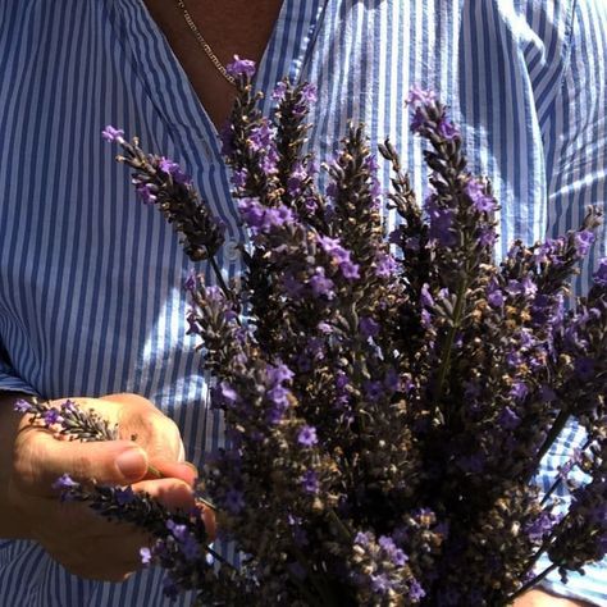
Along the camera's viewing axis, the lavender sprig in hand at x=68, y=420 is 76.2 cm out.
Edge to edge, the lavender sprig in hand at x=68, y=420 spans 1.8 cm.
